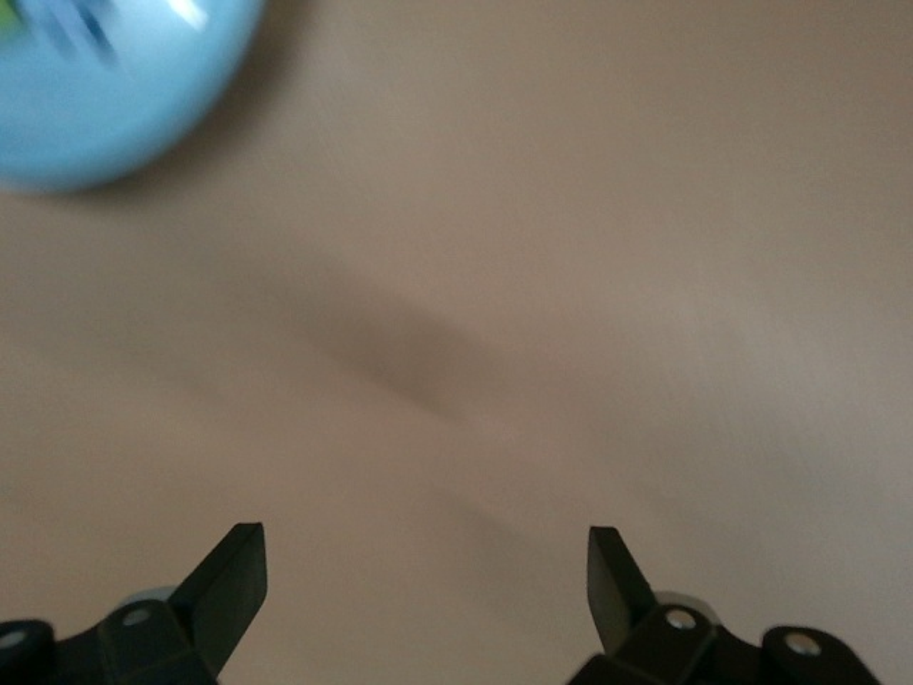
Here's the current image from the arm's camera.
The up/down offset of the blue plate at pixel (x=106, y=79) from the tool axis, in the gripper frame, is 16 cm up.
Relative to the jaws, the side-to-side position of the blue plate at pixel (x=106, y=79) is 13 cm left.
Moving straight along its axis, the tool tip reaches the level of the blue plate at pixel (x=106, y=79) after 6 cm.
